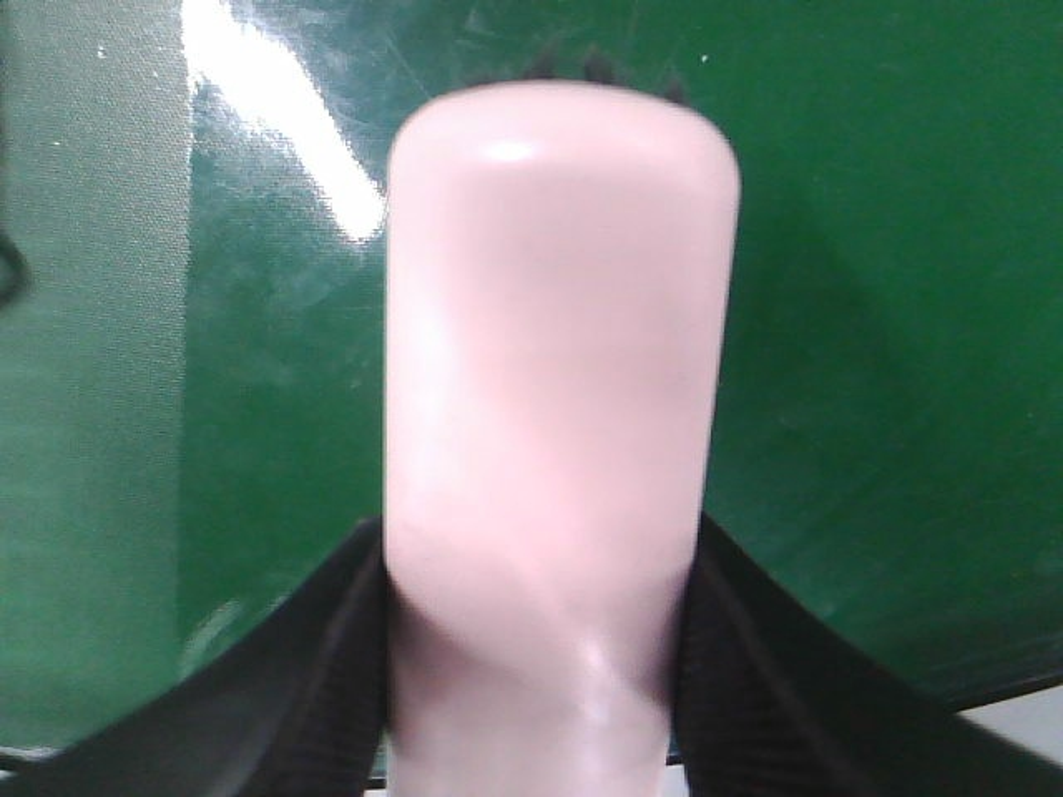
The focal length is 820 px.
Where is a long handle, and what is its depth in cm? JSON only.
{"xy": [562, 231], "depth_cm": 9.0}
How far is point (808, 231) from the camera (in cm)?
23.6
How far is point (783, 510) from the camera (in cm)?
25.7
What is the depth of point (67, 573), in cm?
26.9
